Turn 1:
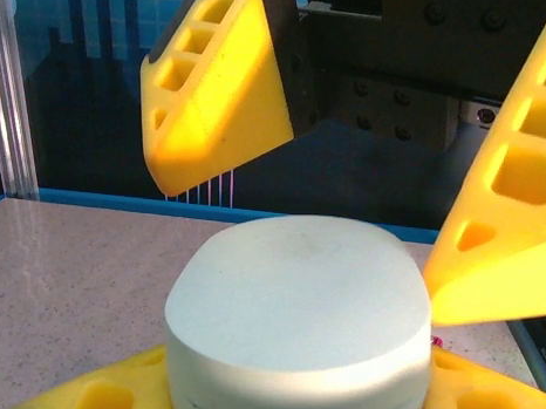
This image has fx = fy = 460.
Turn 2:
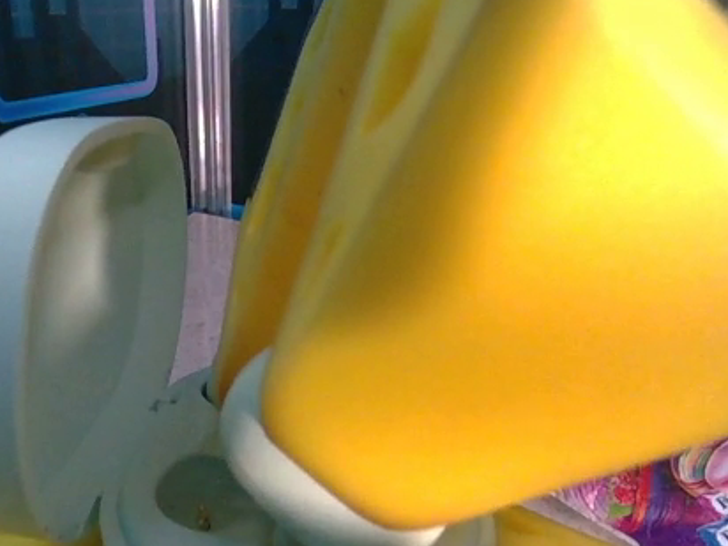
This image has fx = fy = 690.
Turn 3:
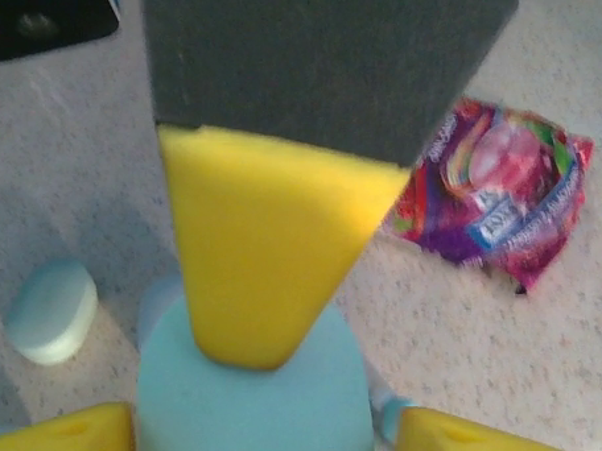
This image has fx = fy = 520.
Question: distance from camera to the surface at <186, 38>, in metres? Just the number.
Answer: 0.047

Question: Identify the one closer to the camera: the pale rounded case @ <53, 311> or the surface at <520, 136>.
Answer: pale rounded case @ <53, 311>

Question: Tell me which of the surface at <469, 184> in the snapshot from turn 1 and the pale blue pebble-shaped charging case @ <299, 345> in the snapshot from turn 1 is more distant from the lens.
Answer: surface at <469, 184> in the snapshot from turn 1

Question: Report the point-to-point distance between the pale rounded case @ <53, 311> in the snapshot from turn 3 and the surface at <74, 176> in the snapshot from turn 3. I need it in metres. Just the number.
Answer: 0.140

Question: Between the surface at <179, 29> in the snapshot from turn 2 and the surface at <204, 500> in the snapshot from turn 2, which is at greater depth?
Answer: surface at <179, 29> in the snapshot from turn 2

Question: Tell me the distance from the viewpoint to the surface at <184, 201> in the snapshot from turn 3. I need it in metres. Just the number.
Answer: 0.064

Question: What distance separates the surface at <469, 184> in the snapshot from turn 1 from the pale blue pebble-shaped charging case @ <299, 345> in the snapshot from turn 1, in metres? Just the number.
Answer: 0.046

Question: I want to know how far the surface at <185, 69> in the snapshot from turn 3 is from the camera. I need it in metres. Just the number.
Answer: 0.050

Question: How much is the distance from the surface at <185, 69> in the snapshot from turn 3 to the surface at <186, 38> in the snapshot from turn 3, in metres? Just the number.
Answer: 0.003

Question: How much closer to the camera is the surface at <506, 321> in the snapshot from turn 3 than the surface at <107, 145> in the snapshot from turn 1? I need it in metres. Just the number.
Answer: 0.472

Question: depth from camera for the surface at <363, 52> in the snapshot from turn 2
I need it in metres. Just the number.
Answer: 0.076

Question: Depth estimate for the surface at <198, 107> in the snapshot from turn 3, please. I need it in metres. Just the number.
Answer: 0.054

